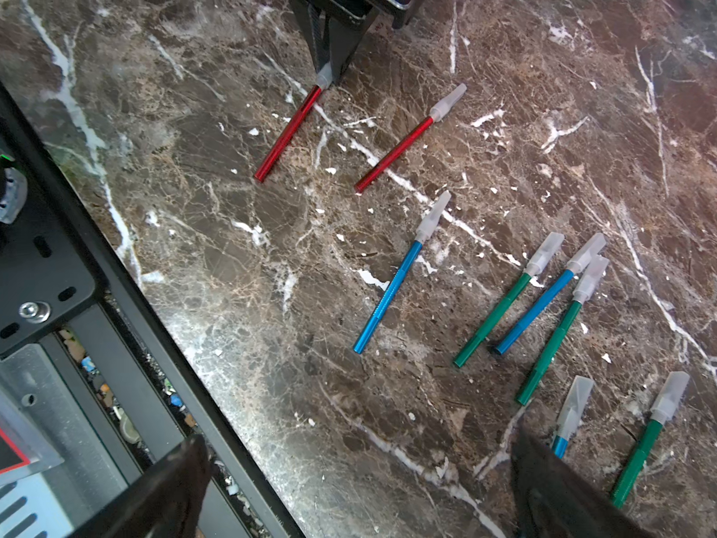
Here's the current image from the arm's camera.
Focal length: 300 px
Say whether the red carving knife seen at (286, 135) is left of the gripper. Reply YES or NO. YES
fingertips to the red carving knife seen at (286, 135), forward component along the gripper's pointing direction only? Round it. 0.21 m
